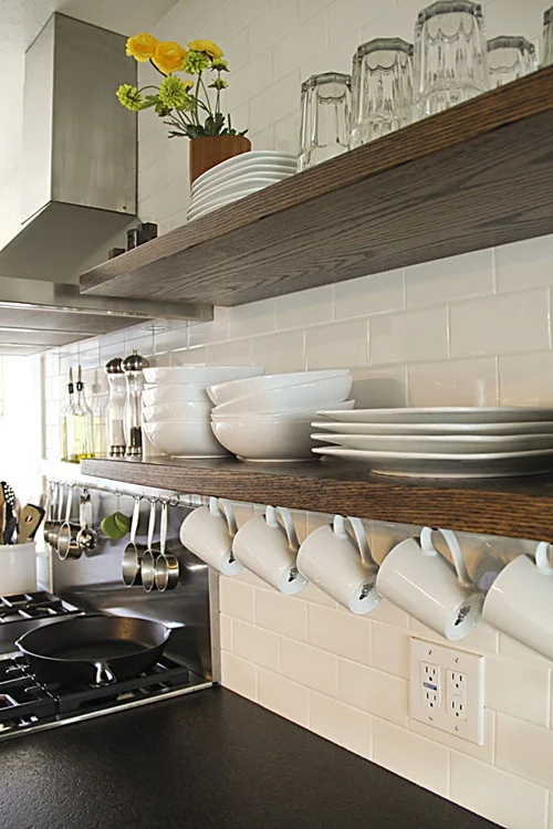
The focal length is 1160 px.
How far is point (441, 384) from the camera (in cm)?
142.0
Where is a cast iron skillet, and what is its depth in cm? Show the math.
Position in the image: (93, 649)
Opposite edges: (23, 654), (166, 642)
Span in the image = sqrt((166 - 23)^2 + (654 - 642)^2) = 144 px
Physical span ≈ 24.6 cm
Depth = focal length * physical span / span in the image = 1160 * 24.6 / 144 = 198.2 cm
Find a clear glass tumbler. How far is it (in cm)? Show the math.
Position in the image: (381, 88)
Opposite edges: (371, 140), (390, 38)
Span in the image = sqrt((390 - 371)^2 + (140 - 38)^2) = 104 px
Physical span ≈ 11.5 cm
Depth = focal length * physical span / span in the image = 1160 * 11.5 / 104 = 128.3 cm
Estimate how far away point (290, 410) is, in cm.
136.6
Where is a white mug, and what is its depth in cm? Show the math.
Position in the image: (431, 585)
Opposite edges: (394, 547), (473, 627)
Span in the image = sqrt((473 - 394)^2 + (627 - 547)^2) = 112 px
Physical span ≈ 12.5 cm
Depth = focal length * physical span / span in the image = 1160 * 12.5 / 112 = 129.5 cm
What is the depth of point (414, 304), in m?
1.46
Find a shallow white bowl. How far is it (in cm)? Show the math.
Position in the image: (268, 384)
Opposite edges: (208, 394), (348, 369)
Span in the image = sqrt((348 - 208)^2 + (394 - 369)^2) = 142 px
Physical span ≈ 17.1 cm
Depth = focal length * physical span / span in the image = 1160 * 17.1 / 142 = 139.7 cm
